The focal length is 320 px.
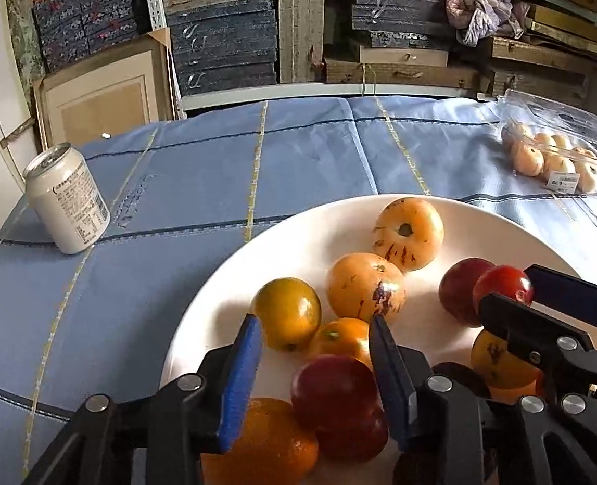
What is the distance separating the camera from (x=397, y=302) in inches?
6.14

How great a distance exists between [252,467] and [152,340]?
12.3cm

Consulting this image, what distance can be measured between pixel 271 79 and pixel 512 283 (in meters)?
1.168

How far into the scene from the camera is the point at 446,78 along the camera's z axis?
103.2 centimetres

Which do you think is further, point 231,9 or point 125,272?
point 231,9

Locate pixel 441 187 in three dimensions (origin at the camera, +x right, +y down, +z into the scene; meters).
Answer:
(0.135, -0.053, 0.279)

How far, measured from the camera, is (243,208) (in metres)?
0.275

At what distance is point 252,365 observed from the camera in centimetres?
10.2

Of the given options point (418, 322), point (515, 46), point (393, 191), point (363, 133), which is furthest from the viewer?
point (515, 46)

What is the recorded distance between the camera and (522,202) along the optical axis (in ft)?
0.840

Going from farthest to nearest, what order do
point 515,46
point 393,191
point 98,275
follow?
point 515,46 → point 393,191 → point 98,275

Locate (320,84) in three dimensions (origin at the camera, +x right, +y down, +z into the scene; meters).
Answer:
(0.075, -0.583, 1.078)

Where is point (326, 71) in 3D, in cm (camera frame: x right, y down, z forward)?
(9.7, -62.8, 105.5)

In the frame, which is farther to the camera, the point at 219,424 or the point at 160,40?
the point at 160,40

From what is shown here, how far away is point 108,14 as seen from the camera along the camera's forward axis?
84.3 cm

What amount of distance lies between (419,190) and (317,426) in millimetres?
232

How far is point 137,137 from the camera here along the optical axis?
405 mm

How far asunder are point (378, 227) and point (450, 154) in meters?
0.189

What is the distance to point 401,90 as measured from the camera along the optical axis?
42.14 inches

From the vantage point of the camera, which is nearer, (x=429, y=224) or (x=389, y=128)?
(x=429, y=224)

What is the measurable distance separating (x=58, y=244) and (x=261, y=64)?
1.043 metres

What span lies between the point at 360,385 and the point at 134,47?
48.10 inches

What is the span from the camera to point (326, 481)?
0.391 ft
